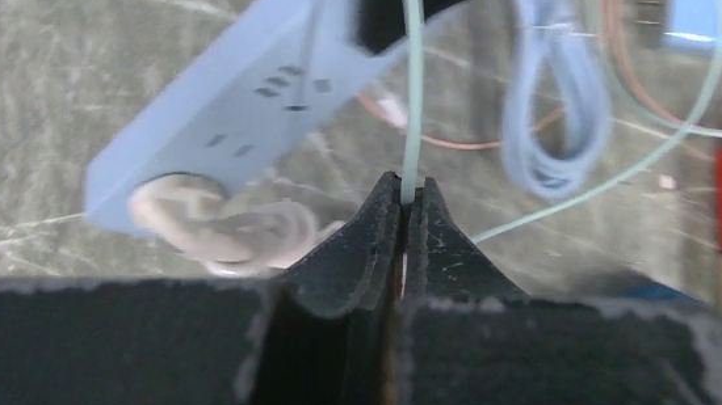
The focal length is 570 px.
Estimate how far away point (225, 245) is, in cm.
22.0
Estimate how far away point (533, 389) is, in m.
0.031
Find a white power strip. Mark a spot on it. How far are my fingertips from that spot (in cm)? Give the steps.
Where the fingertips would meet: pixel (413, 187), depth ≈ 14.9 cm
White power strip: pixel (239, 108), depth ≈ 19.7 cm
Forward = object depth - fingertip depth = 19.7 - 14.9 = 4.8 cm
Right of the fingertips ≈ -6.3 cm
Down from the fingertips ≈ -2.2 cm
Straight-line distance = √(forward² + right² + down²) = √(4.8² + (-6.3)² + (-2.2)²) = 8.2 cm
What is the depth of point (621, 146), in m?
0.347
